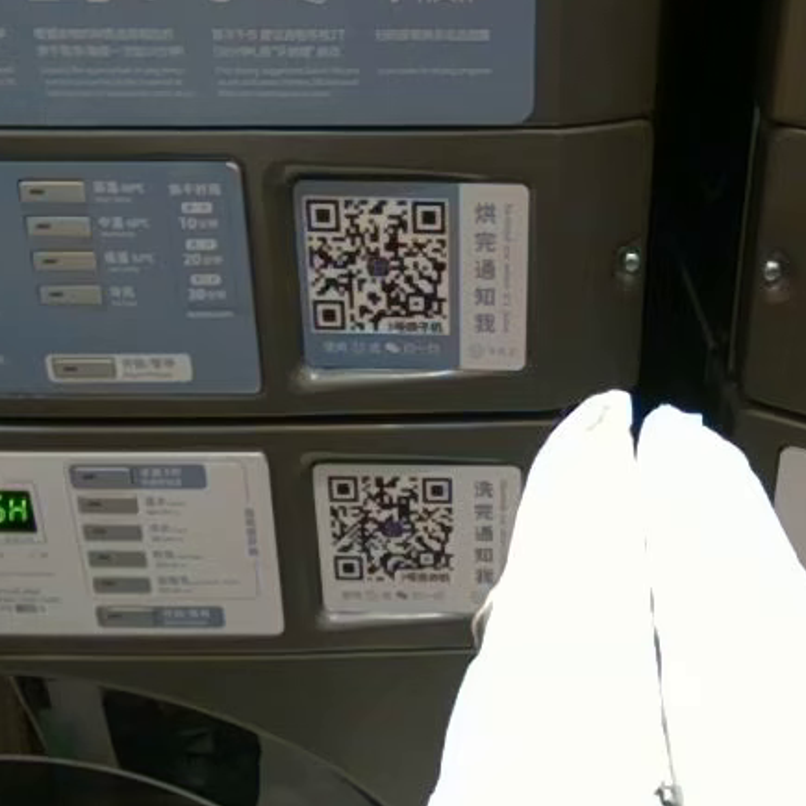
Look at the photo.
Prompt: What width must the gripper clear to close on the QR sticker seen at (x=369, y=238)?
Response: 2.5 inches.

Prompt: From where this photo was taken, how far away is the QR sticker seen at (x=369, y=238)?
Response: 20.8 inches.

